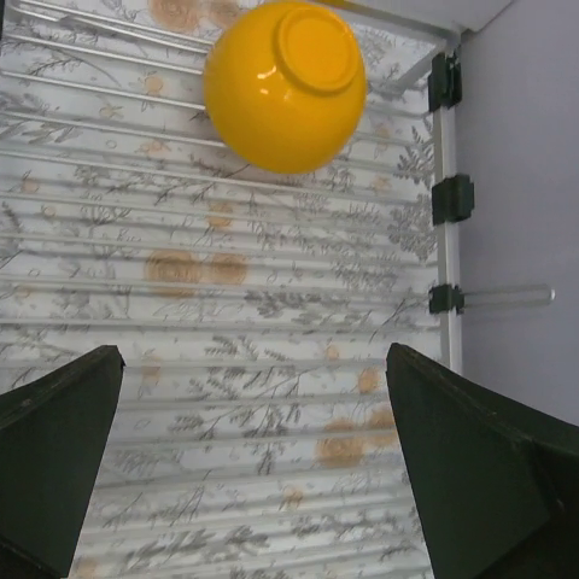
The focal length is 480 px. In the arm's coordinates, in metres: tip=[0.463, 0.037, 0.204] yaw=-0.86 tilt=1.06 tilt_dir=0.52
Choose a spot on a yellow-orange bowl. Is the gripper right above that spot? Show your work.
Yellow-orange bowl: at (285, 79)
Spot straight below the gripper: (166, 363)
Offset right in the image ≈ 0.046 m
Offset up in the image ≈ 0.159 m
Image right, in the arm's axes = (cos(yaw), sin(yaw)) = (cos(-0.86), sin(-0.86)) = (0.652, -0.758)
Image up, in the arm's axes = (-sin(yaw), cos(yaw)) = (0.758, 0.652)
Move = offset right × image right + offset up × image up = 0.046 × (0.652, -0.758) + 0.159 × (0.758, 0.652) = (0.151, 0.069) m
Target = tip + move = (0.463, 0.037) + (0.151, 0.069) = (0.614, 0.106) m
Length of the move = √(0.151² + 0.069²) = 0.166 m
Lined up (within 0.02 m)? 0.166 ≥ 0.02, so no
